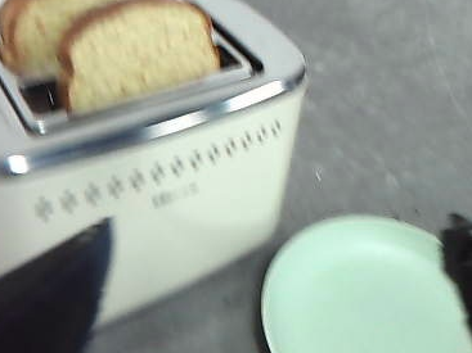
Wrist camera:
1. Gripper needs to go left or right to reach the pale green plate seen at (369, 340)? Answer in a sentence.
To reach the pale green plate seen at (369, 340), the hand has to go right.
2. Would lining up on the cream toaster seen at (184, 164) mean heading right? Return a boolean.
false
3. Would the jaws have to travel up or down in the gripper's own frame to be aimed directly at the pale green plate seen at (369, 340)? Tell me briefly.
Move down.
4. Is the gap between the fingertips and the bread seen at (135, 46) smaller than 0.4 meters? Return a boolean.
true
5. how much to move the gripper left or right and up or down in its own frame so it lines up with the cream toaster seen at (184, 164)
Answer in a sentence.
It's 0.060 meters to the left and 0.084 meters down in the gripper's frame.
